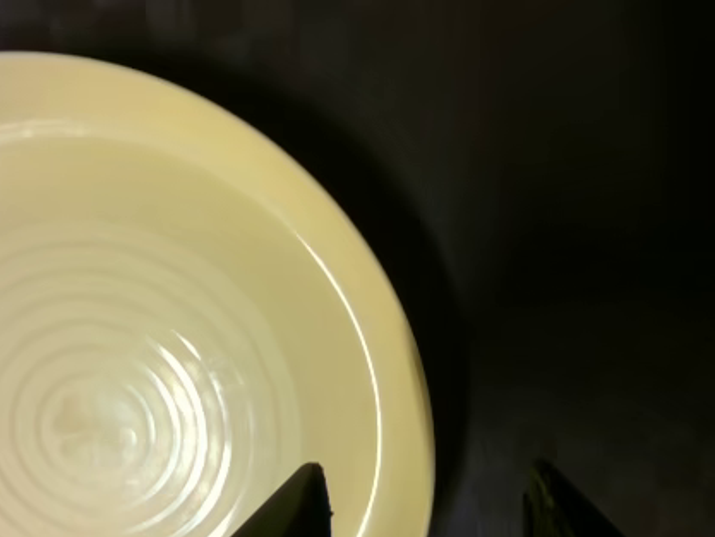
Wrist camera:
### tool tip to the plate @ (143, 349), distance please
approximately 3.7 in

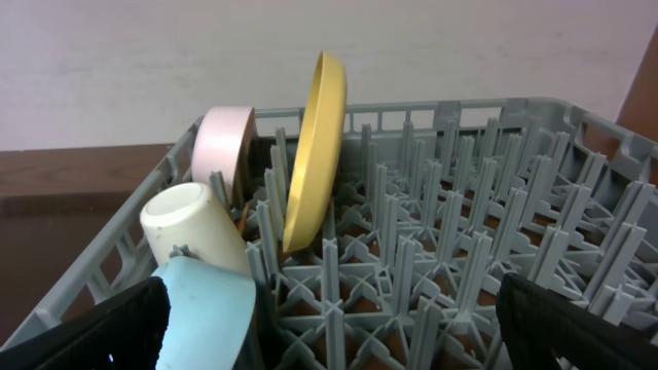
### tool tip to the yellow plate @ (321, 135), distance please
approximately 5.7 in

